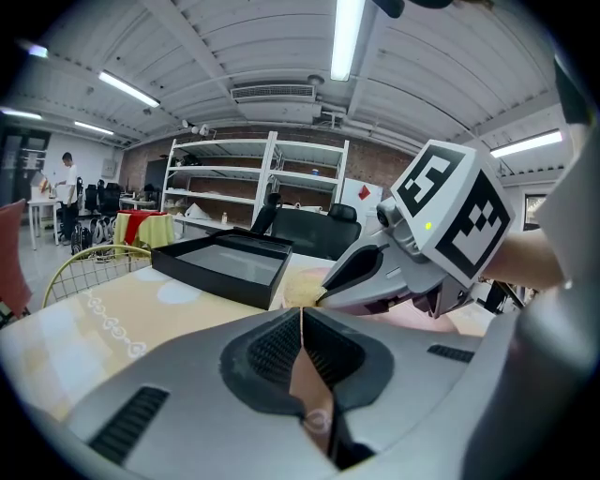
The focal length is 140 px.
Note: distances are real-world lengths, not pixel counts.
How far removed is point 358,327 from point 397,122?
10.015 feet

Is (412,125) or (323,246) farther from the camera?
(412,125)

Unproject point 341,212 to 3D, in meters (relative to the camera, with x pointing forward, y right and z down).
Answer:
(1.546, 0.465, -0.299)

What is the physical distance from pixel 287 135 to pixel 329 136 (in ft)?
2.47

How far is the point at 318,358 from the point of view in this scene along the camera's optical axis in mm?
87

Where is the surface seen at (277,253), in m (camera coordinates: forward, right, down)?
(0.361, -0.060, 0.038)

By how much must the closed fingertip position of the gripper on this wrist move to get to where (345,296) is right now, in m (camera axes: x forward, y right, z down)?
(0.017, 0.035, 0.002)

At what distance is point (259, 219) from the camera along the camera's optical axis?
49.01 inches

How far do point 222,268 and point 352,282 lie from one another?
0.23 m

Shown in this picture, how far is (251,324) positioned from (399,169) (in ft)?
9.91

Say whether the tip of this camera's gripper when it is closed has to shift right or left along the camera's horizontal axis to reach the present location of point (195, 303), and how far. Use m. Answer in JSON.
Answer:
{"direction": "left", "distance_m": 0.140}

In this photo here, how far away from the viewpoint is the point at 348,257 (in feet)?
0.54

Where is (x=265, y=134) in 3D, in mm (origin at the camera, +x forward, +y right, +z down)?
(2241, -636, -1930)

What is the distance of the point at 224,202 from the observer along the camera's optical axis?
2.34 m

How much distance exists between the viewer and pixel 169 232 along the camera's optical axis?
3.866 ft

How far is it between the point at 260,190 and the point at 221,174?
109.3cm

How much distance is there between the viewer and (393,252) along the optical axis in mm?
113

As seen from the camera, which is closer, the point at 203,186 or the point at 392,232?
the point at 392,232

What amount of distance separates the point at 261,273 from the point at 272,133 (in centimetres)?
203.0

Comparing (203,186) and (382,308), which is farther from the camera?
(203,186)

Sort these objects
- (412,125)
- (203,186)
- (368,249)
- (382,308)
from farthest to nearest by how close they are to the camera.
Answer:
(203,186) > (412,125) > (368,249) > (382,308)

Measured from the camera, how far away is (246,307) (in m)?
0.17

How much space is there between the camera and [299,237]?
1.33 metres

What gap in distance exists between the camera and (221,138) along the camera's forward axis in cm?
231.0

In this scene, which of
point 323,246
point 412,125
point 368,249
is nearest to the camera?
point 368,249

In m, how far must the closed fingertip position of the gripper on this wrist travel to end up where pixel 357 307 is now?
0.04

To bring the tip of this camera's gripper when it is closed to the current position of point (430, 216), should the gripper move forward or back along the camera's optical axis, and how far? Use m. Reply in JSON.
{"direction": "back", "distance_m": 0.049}
